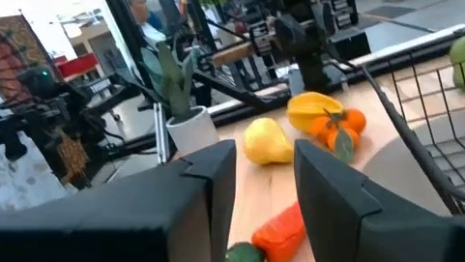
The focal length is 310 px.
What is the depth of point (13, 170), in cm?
213.4
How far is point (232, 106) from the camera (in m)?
0.800
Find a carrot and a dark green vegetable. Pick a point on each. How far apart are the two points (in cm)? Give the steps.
Carrot: pixel (278, 237), depth ≈ 31.0 cm
Dark green vegetable: pixel (244, 255), depth ≈ 29.8 cm
Difference across the image ≈ 3.7 cm
Depth difference = 31.0 - 29.8 = 1.2 cm
Distance = √(difference across the image² + depth difference²) = √(3.7² + 1.2²) = 3.9 cm
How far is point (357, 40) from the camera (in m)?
2.332
